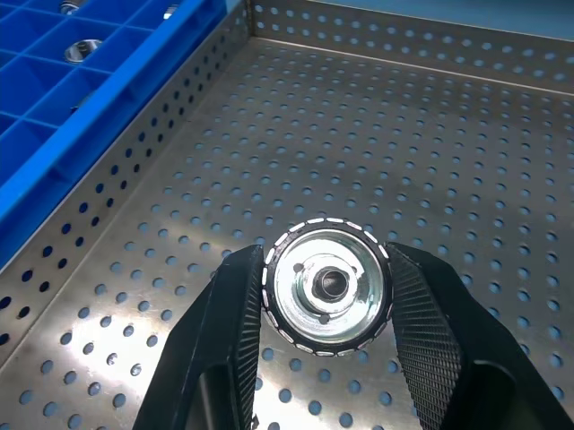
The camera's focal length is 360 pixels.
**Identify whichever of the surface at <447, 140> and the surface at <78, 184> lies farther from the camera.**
The surface at <447, 140>

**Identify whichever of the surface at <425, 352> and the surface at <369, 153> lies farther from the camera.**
The surface at <369, 153>

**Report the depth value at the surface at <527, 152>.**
Around 11.2 inches

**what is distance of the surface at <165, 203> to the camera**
Around 10.5 inches

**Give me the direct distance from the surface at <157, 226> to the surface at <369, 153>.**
Around 6.9 inches

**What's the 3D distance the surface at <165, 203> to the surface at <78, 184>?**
Around 2.4 inches

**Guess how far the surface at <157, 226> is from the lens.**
Around 10.0 inches

